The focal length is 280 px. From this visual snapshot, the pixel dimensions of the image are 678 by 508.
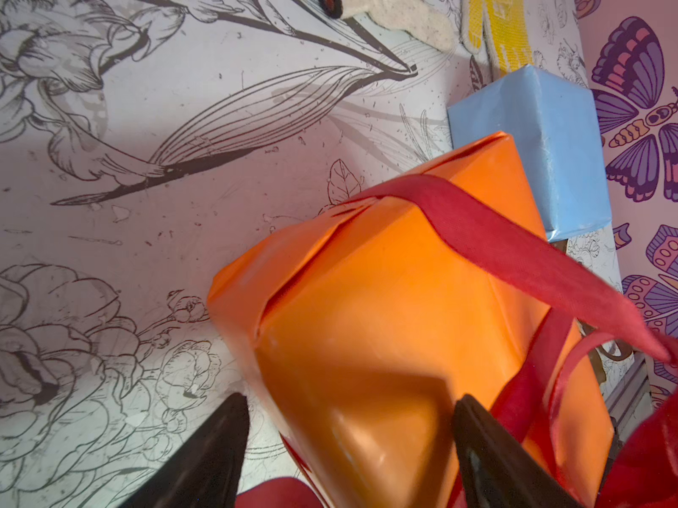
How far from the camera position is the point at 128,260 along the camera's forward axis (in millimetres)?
146

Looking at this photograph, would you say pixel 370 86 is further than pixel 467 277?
Yes

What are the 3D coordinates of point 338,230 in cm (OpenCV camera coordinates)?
(0.0, -0.7, 9.0)

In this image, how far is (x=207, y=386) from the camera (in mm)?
158

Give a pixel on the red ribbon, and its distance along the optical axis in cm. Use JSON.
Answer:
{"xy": [486, 233], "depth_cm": 9.5}

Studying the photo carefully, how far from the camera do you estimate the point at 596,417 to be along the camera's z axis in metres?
0.14

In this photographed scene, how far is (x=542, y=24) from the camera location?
0.41 meters

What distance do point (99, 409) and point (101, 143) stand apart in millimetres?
118

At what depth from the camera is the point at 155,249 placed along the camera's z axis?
0.498 ft

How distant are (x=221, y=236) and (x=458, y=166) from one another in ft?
0.43

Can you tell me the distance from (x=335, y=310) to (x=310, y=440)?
3.1cm

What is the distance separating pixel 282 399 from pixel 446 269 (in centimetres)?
6.3

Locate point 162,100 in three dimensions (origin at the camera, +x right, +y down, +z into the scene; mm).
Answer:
(-95, -79, 159)

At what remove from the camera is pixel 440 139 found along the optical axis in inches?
10.65

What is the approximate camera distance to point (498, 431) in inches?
2.88

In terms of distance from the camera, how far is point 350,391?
76 millimetres

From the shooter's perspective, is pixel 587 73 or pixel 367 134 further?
pixel 587 73

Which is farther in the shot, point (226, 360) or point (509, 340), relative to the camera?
point (226, 360)
